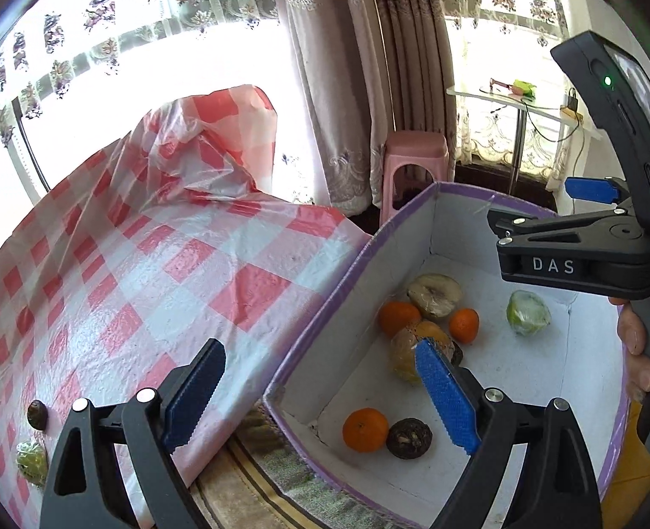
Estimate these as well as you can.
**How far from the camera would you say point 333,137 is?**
0.978 meters

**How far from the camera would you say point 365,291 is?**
0.232 meters

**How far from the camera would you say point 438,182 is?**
0.285 meters

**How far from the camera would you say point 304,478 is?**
0.130 meters

